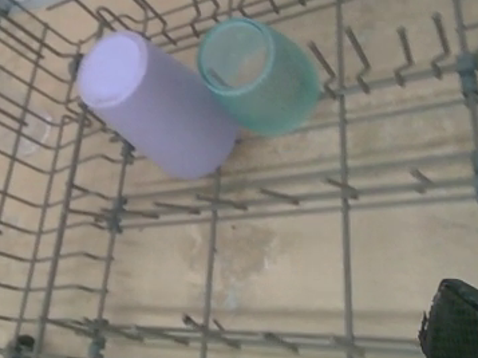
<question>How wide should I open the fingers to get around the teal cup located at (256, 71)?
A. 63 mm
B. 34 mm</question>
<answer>A</answer>
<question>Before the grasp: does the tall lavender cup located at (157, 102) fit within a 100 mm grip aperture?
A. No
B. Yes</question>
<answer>B</answer>
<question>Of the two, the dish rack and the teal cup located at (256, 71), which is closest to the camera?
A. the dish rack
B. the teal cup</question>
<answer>B</answer>
